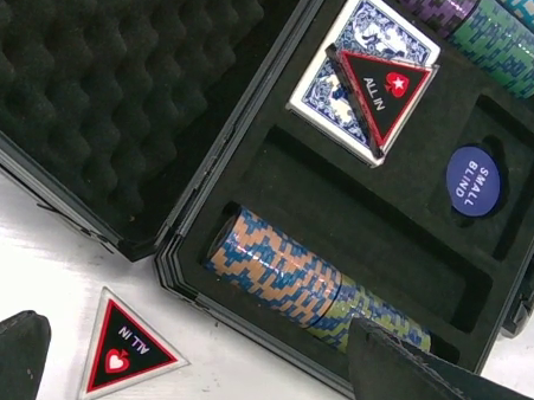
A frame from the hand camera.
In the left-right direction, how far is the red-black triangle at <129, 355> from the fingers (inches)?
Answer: 1.8 in left
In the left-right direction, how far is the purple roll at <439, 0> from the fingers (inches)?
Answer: 5.5 in right
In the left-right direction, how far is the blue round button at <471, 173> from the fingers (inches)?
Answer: 7.0 in right
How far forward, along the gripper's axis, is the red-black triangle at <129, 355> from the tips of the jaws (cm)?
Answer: 7.2 cm
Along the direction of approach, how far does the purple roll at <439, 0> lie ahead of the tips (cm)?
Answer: 24.1 cm
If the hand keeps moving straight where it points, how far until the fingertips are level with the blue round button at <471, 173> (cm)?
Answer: 18.8 cm
